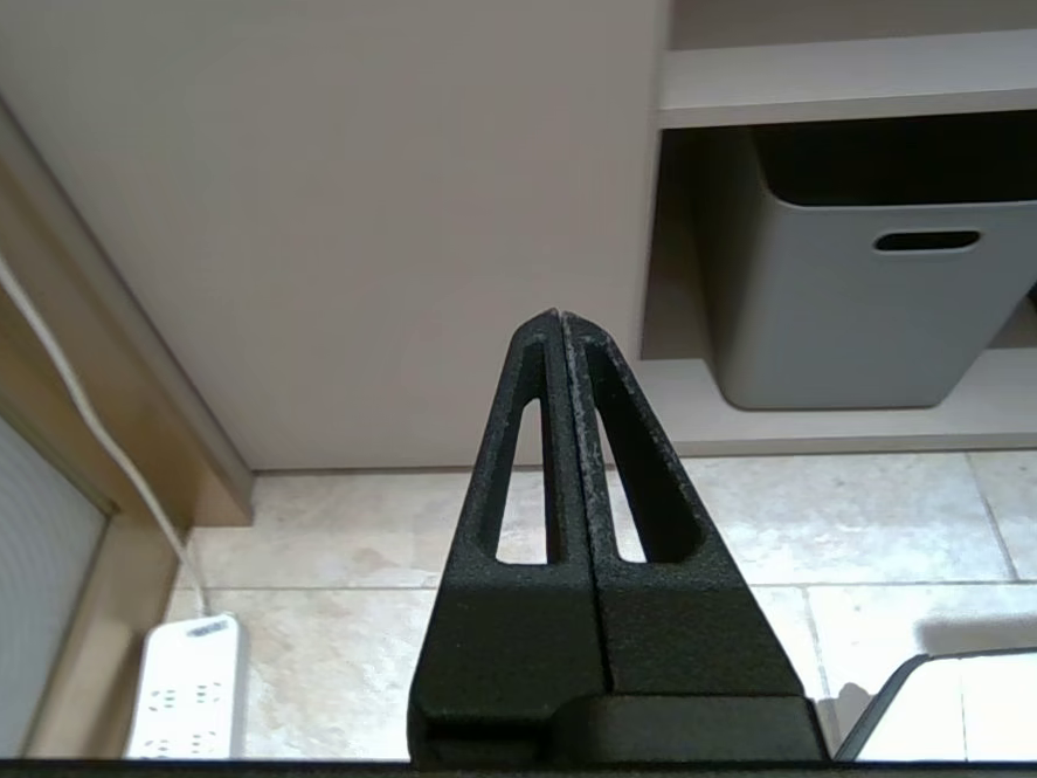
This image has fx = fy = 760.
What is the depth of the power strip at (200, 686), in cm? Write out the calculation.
Actual span ≈ 10.6 cm
Opposite edges: (139, 685), (244, 688)
Apparent span = √((244 - 139)² + (688 - 685)²) = 105 px
Distance = focal length · actual span / apparent span = 760 · 10.6 / 105 = 76.7 cm
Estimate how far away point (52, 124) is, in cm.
50.0
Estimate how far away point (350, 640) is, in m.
0.77
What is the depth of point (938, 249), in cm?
61.4
